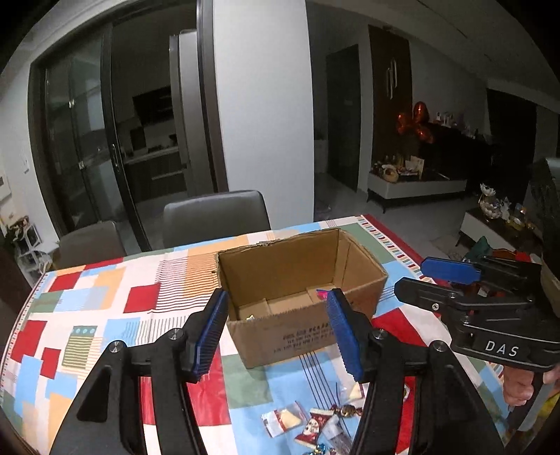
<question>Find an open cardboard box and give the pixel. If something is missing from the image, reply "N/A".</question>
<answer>[300, 329]</answer>
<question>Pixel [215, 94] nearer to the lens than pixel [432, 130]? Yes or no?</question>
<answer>Yes</answer>
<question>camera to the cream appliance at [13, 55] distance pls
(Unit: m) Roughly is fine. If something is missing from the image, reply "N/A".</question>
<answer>N/A</answer>
